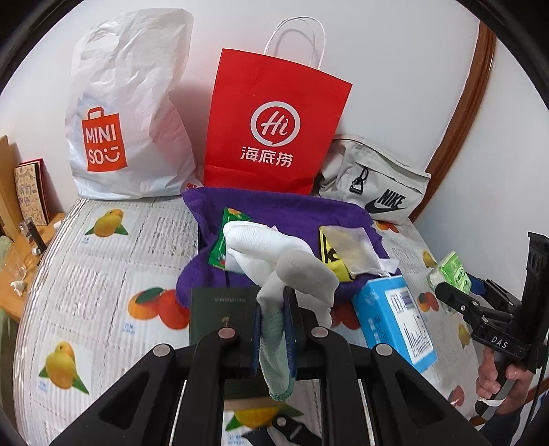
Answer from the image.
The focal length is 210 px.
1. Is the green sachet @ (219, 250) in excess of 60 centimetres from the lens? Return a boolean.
False
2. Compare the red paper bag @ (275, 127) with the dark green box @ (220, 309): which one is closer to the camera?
The dark green box.
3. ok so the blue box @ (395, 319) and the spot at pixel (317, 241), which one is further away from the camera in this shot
The spot at pixel (317, 241).
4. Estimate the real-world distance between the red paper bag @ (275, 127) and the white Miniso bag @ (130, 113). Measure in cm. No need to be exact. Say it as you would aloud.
Twenty-three centimetres.
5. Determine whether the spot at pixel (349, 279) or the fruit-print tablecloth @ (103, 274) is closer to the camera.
The fruit-print tablecloth @ (103, 274).
